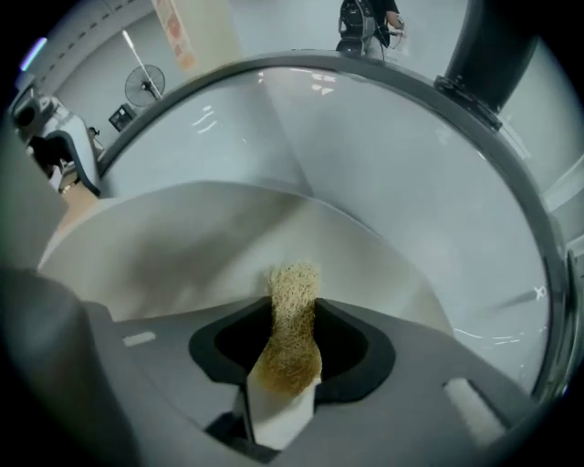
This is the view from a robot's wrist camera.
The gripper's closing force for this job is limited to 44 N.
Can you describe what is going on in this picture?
A wide, fisheye view shows a gripper holding a tan, fibrous piece in front of a large, smooth white surface with a dark curved rim. Behind it is a room with pale walls, a fan on a stand and part of a person near the top.

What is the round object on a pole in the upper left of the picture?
It is a fan on a stand.

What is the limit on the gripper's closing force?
The closing force is limited to 44 N.

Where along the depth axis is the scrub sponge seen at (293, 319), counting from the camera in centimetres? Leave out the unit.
9.5

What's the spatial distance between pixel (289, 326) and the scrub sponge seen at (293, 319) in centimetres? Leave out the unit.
0.6

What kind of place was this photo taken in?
An indoor room with pale walls

